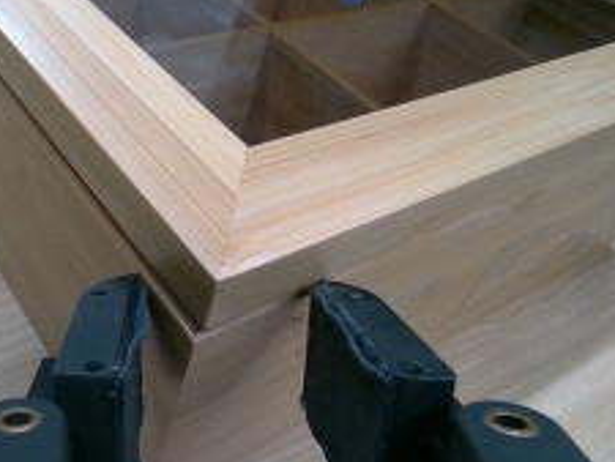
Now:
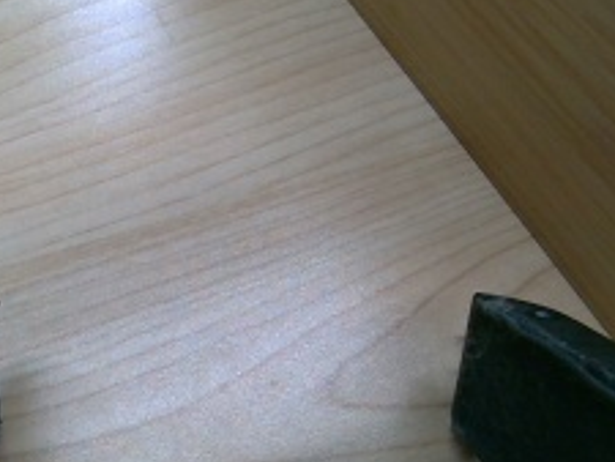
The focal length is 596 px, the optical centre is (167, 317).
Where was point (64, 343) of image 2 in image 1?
out of view
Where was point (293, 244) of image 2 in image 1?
out of view
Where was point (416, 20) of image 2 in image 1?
[12, 268]
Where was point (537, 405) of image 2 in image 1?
on the gripper
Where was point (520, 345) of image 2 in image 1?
on the gripper
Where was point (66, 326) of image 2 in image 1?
out of view
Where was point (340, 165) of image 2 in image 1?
out of view
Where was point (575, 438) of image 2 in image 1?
on the gripper
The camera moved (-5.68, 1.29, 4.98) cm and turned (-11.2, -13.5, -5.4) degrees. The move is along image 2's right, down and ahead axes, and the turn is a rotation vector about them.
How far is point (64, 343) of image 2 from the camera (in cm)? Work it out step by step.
Match in image 1: out of view, so can't triangulate
Depth ~ 11.0 cm
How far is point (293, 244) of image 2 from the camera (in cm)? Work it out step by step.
Match in image 1: out of view, so can't triangulate
Depth ~ 11.9 cm
